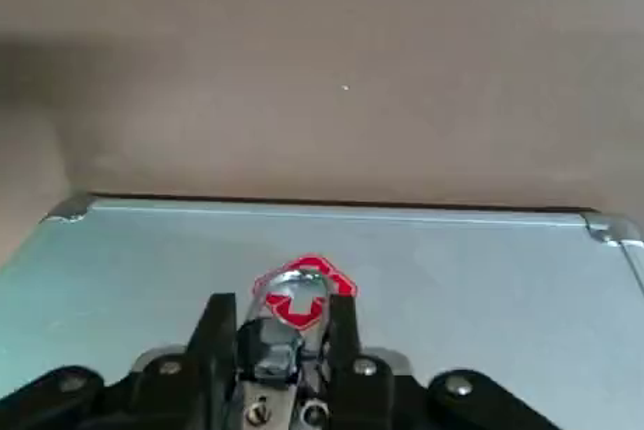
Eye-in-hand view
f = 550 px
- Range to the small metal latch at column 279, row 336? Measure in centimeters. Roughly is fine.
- 14 cm
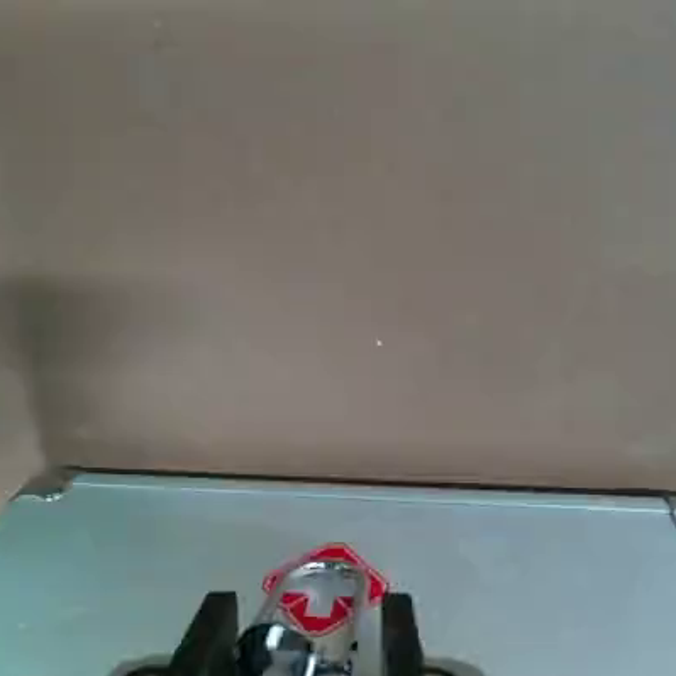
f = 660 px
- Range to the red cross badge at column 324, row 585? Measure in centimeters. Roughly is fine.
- 17 cm
